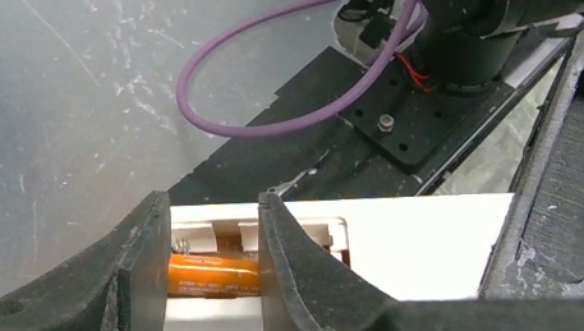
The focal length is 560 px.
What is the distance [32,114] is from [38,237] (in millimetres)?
102

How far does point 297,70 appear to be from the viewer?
0.430 meters

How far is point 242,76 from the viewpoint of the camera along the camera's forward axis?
0.426 meters

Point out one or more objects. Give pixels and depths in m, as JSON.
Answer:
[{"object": "orange battery", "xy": [215, 275], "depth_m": 0.140}]

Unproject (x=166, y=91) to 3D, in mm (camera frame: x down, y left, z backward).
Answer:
(-57, 96, -416)

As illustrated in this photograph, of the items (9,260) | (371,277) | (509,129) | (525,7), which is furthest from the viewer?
(509,129)

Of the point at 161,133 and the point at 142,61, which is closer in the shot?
the point at 161,133

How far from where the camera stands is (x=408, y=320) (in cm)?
3.4

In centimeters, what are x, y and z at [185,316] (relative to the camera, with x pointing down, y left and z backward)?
(3.7, 2.6, -13.6)

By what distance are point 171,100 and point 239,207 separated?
274 millimetres

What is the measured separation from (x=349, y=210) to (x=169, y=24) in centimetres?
34.3

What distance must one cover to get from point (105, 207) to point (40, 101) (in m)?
0.111

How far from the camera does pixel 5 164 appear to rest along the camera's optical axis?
0.377 meters

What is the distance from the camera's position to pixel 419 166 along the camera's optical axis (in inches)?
15.47

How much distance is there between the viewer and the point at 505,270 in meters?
0.135

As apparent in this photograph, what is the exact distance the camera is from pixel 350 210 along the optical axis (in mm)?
155

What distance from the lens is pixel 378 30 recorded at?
17.60 inches

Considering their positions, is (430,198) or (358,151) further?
(358,151)
